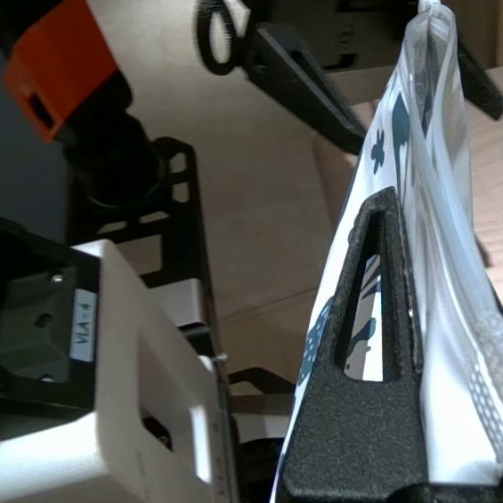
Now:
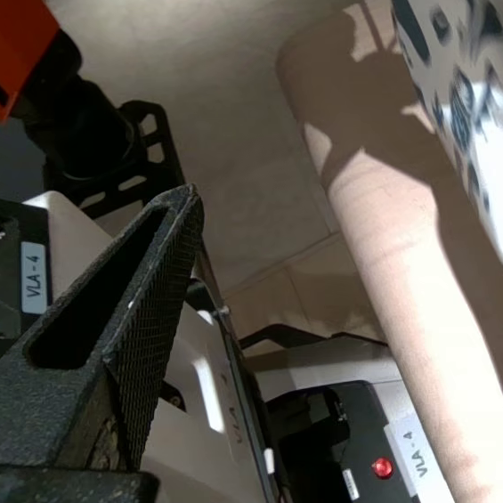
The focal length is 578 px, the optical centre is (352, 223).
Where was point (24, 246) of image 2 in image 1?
[78, 293]
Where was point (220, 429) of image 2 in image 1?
[206, 479]
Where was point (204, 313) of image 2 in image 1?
[204, 359]
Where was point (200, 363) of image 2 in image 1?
[197, 410]
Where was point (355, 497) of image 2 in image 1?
out of view
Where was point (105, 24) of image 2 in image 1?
[137, 41]
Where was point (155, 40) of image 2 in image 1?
[183, 65]
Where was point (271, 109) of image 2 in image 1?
[285, 152]
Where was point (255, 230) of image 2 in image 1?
[249, 267]
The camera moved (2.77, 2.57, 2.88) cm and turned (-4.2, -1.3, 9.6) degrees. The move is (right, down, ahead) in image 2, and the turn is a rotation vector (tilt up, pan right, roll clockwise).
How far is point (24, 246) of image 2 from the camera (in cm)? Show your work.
Match in image 1: (78, 293)
Lens distortion: small
With the camera's turn undone = (78, 293) rotated by (4.2, 1.3, -9.6) degrees = (108, 293)
Disparity in x = 108 - 24 = 84 px
Pixels from centre = 108 - 352 = -244 px
Depth = (focal length * move right - pixels from centre * move ahead) / disparity = (578 * 2.77 - (-244) * 2.88) / 84 = (1601.06 - (-702.72)) / 84 = 2303.78 / 84 = 27.4 cm
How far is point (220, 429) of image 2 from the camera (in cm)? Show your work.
Match in image 1: (206, 479)
Lens distortion: small
With the camera's turn undone = (206, 479) rotated by (4.2, 1.3, -9.6) degrees = (264, 448)
Disparity in x = 264 - 220 = 44 px
Pixels from centre = 264 - 352 = -88 px
Depth = (focal length * move right - pixels from centre * move ahead) / disparity = (578 * 2.77 - (-88) * 2.88) / 44 = (1601.06 - (-253.44)) / 44 = 1854.5 / 44 = 42.1 cm
